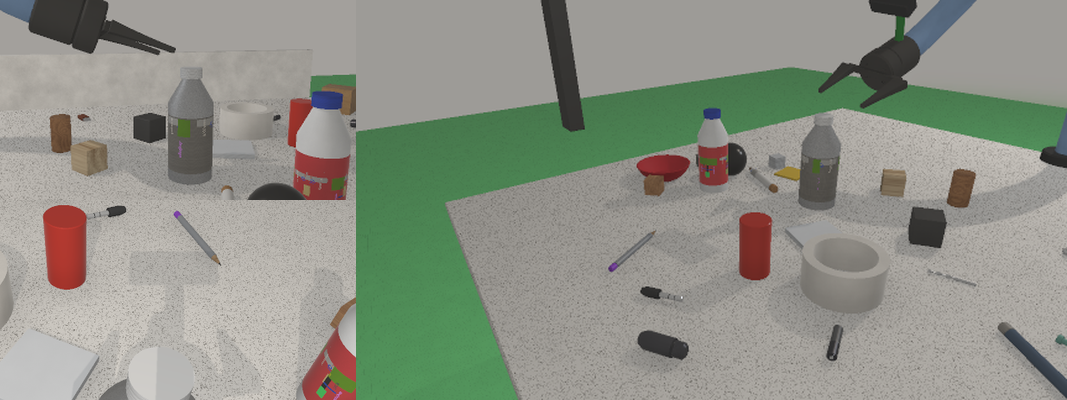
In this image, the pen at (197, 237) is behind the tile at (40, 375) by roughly 18.0 cm.
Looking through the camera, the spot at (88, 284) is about 43.5 cm away.
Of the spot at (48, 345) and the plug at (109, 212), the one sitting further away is the plug at (109, 212).
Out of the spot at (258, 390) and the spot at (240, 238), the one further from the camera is the spot at (240, 238).
